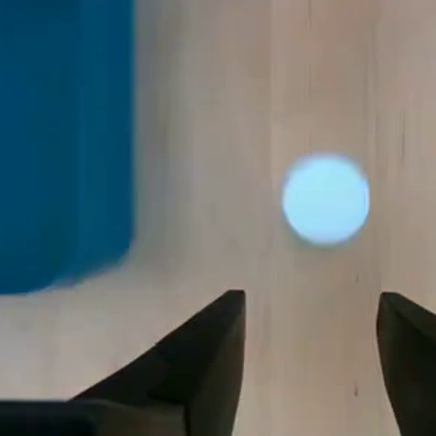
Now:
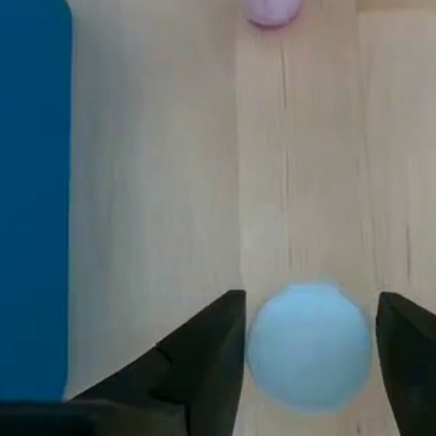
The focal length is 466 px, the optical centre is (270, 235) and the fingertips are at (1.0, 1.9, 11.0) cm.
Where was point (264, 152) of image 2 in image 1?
[291, 69]
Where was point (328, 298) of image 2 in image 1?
[339, 167]
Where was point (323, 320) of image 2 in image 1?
[335, 181]
